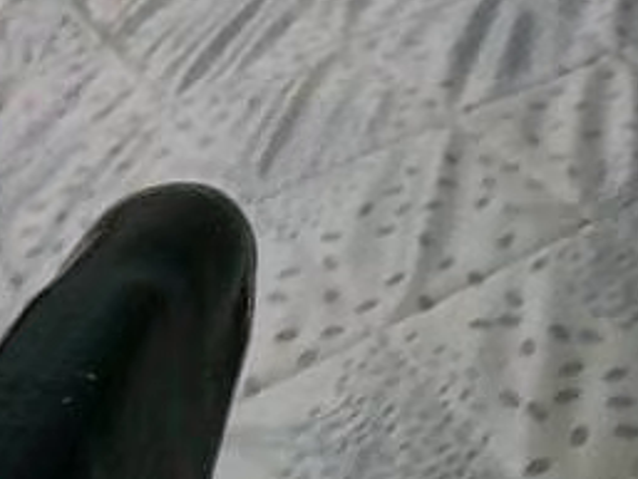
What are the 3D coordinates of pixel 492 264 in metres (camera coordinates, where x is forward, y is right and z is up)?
(0.377, 0.065, -0.009)

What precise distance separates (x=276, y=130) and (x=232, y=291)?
1.259 ft

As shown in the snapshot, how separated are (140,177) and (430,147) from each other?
13.1 cm

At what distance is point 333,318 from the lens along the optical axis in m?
0.37

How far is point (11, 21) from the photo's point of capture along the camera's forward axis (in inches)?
24.87

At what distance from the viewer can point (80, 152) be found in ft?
1.63

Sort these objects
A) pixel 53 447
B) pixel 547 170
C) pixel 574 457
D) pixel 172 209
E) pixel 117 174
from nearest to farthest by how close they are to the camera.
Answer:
pixel 53 447, pixel 172 209, pixel 574 457, pixel 547 170, pixel 117 174

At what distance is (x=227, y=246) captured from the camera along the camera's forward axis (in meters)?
0.10

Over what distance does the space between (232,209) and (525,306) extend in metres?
0.27

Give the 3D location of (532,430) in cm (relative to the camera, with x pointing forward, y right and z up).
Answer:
(31.3, 6.7, -6.0)

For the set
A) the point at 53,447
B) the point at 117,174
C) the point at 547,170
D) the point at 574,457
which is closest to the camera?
the point at 53,447

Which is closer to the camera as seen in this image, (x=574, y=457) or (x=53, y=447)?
(x=53, y=447)

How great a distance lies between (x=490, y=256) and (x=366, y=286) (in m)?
0.05

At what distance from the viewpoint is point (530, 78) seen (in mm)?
476

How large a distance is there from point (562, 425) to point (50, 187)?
10.55 inches

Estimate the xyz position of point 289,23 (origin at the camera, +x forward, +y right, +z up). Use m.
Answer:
(0.564, -0.016, 0.120)

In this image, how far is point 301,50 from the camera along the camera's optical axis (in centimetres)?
53.8

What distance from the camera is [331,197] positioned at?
1.410ft

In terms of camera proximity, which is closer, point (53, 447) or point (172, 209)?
point (53, 447)

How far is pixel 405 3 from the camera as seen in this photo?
0.56m

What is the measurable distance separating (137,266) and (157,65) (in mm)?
484

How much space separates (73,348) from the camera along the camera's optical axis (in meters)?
0.07
